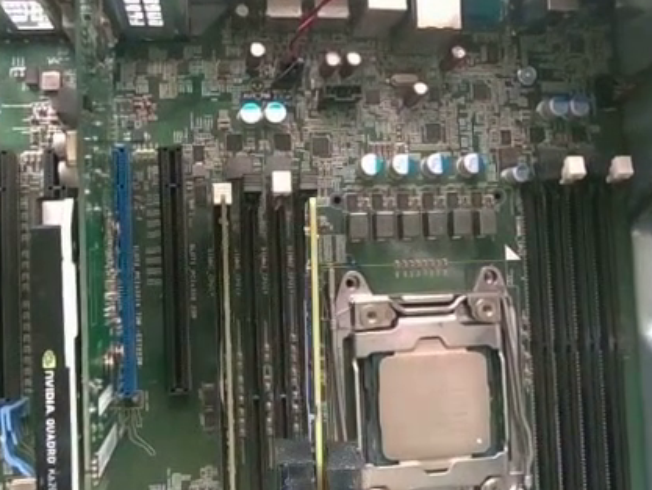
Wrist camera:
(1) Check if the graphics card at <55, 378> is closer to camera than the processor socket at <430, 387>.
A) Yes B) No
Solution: A
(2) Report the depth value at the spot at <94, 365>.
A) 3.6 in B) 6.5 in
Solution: B
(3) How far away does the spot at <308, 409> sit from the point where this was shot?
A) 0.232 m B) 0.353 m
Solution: A
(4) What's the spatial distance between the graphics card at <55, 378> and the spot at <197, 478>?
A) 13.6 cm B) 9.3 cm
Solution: B
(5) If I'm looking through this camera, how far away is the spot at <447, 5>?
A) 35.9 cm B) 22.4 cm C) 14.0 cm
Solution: B
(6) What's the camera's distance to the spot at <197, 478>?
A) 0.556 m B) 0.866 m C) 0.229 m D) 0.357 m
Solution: C
